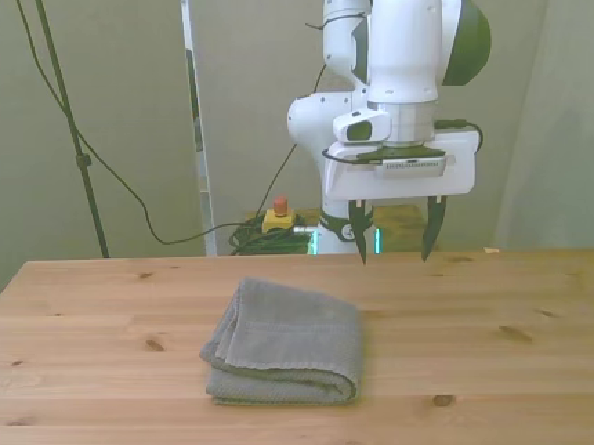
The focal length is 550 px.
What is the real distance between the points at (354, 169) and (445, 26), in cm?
20.9
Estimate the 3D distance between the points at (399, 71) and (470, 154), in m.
0.148
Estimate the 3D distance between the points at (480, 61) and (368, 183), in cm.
21.3
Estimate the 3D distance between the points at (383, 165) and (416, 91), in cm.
10.0
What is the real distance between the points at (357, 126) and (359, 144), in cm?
2.2
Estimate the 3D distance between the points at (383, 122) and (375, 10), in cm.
12.5
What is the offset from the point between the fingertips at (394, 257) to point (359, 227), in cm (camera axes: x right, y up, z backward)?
-5.5, 4.0, 3.3
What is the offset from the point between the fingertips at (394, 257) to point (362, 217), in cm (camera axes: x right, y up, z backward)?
-5.3, 5.2, 3.9
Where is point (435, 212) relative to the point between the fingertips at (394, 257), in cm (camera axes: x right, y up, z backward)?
4.6, 5.9, 4.4
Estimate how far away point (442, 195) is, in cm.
73.2
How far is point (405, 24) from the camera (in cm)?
61.0
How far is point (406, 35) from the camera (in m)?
0.614
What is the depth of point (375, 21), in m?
0.634
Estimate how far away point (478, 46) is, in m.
0.693
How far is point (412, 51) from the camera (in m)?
0.621
